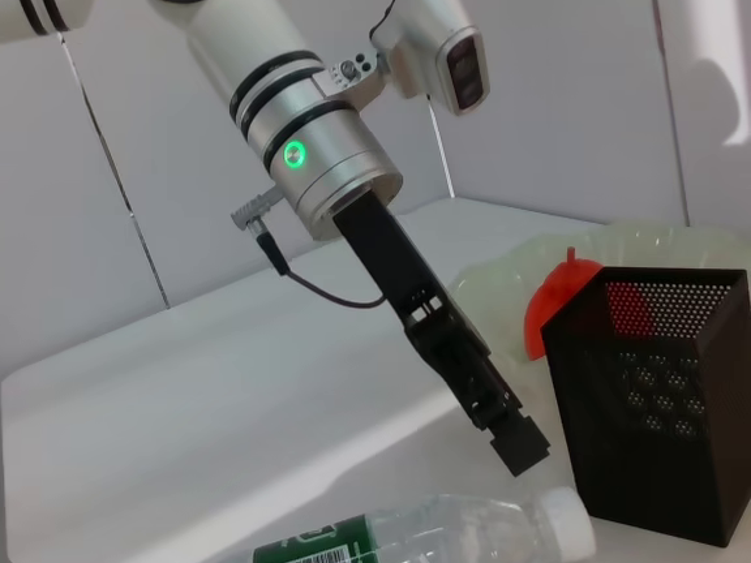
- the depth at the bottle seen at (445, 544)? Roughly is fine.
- 35 centimeters.
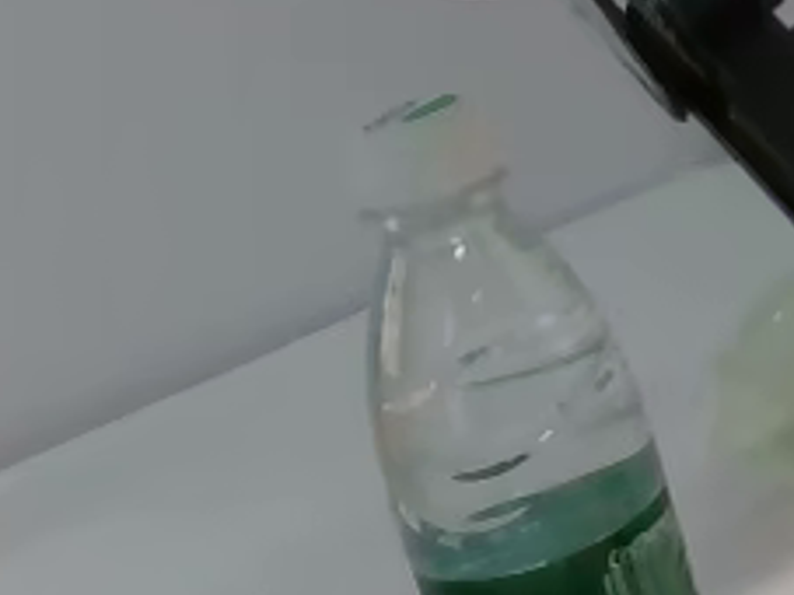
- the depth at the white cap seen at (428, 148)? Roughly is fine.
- 45 centimeters.
